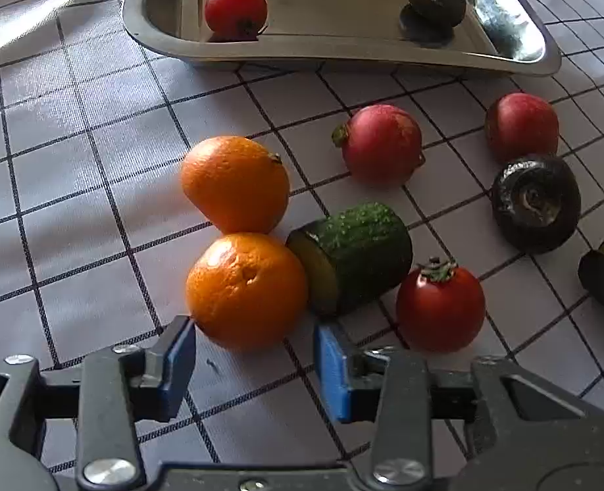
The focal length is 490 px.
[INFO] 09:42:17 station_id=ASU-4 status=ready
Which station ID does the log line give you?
The station ID in the log is ASU-4.
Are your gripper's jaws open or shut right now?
Open
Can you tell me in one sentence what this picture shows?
Your gripper is over a checked tablecloth with fruit and vegetables scattered on it, and a metal tray sits behind them.
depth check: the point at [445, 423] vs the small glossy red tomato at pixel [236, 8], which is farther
the small glossy red tomato at pixel [236, 8]
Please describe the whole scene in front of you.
Several pieces of produce lie on a white cloth with a dark grid pattern, including two orange citrus fruits, a cut piece of cucumber, a red tomato, two reddish-pink round items and a dark round one. A shiny metal tray at the back holds a red item and a dark one. The jaws of my gripper are in the foreground.
